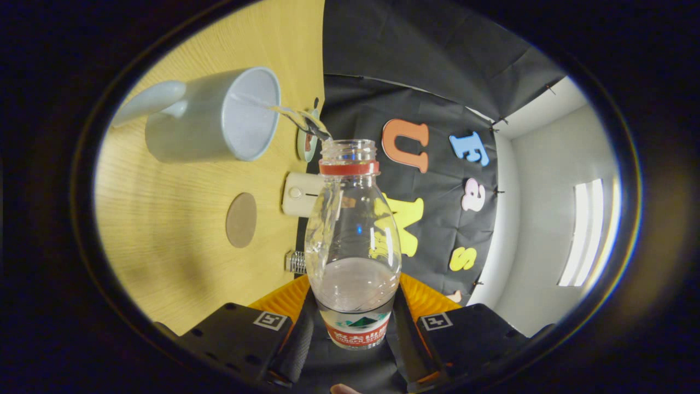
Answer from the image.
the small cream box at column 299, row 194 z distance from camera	437 millimeters
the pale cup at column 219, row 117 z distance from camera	56 millimeters
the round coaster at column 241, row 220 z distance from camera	252 millimeters
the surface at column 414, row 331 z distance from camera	62 millimeters
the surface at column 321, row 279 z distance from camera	92 millimeters
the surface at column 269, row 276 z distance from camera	368 millimeters
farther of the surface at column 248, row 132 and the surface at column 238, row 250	the surface at column 238, row 250
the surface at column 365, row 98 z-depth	818 millimeters
